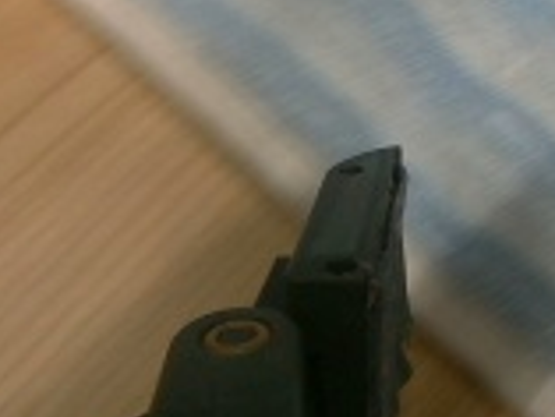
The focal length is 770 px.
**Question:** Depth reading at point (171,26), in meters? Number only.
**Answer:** 0.135

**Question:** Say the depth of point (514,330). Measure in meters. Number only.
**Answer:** 0.118

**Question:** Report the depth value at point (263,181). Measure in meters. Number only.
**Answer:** 0.128

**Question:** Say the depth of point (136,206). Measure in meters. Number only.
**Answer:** 0.131

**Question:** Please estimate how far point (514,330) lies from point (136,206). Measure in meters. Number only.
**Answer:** 0.064

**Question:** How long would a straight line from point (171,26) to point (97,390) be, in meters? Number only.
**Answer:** 0.060

